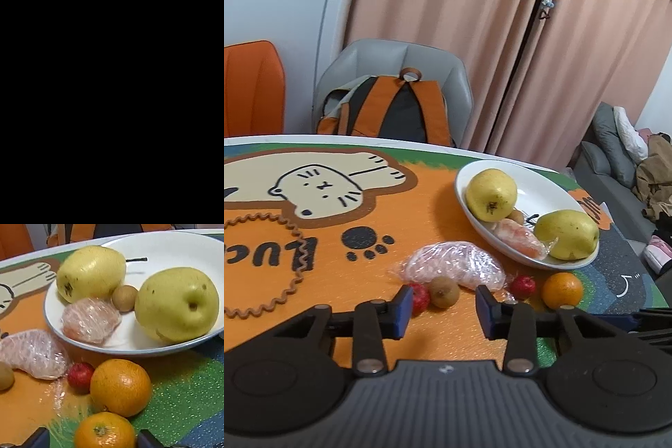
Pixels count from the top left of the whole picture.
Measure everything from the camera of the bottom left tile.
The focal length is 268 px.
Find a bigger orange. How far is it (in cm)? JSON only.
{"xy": [120, 381], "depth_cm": 17.2}
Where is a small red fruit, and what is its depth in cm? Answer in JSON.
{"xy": [80, 374], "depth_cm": 21.2}
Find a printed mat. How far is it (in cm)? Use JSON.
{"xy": [210, 391], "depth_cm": 18.8}
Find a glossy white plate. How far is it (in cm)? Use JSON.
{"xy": [221, 251], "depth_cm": 24.2}
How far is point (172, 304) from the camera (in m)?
0.170
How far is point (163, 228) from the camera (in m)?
0.555
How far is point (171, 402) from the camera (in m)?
0.193
